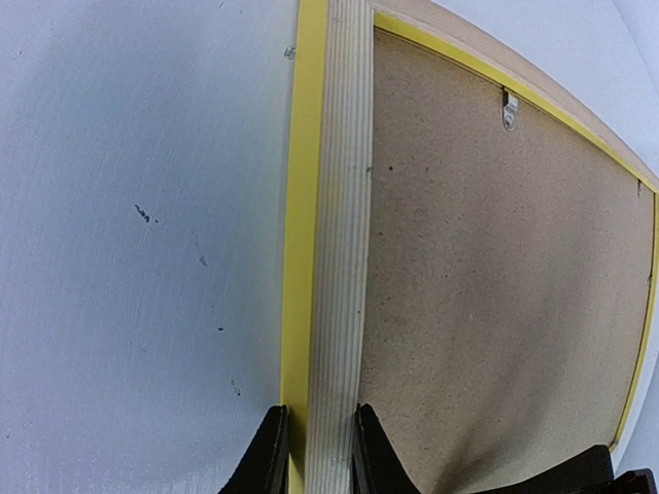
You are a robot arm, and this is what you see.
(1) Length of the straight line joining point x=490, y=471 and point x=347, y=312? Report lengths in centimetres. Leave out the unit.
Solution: 15.2
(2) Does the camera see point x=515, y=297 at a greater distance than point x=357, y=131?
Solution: Yes
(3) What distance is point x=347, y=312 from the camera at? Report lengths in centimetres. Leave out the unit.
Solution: 8.8
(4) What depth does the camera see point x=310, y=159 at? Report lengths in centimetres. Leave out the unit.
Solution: 8.7
